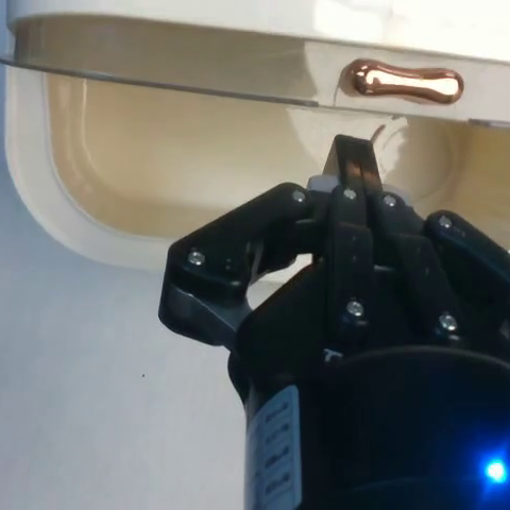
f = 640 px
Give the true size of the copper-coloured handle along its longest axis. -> 4.7 centimetres
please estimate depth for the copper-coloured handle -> 25.0 centimetres
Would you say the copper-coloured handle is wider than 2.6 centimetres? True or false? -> false
